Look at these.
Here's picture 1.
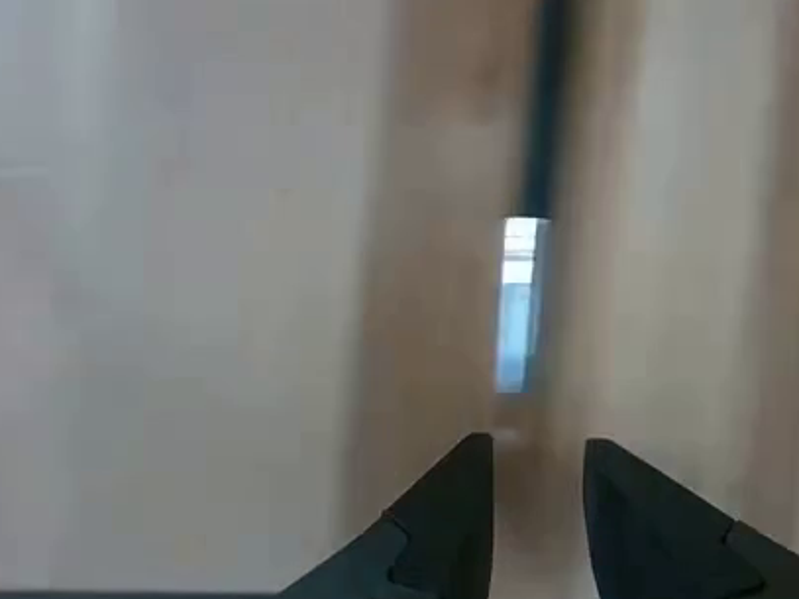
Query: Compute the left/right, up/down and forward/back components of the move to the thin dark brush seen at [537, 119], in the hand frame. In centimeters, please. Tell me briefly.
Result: Approximately 0.2 cm left, 5.7 cm up and 2.5 cm forward.
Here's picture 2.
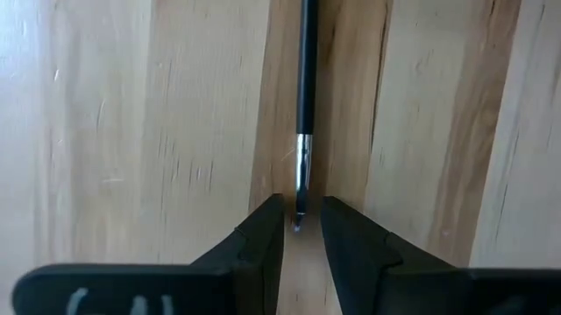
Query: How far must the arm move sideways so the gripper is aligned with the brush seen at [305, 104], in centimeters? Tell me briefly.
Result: Maybe 0.2 cm left.
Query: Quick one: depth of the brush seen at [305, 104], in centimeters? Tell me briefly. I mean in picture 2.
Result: 9.8 cm, roughly.
